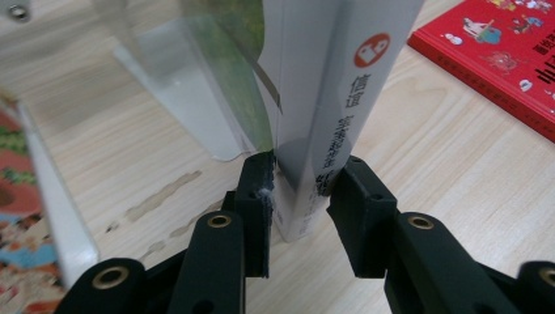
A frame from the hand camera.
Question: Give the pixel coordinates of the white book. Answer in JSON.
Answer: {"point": [340, 79]}

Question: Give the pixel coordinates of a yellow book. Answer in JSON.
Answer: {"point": null}

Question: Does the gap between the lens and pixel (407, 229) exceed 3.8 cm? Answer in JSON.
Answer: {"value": true}

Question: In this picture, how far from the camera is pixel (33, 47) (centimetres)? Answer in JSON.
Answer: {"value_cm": 21.1}

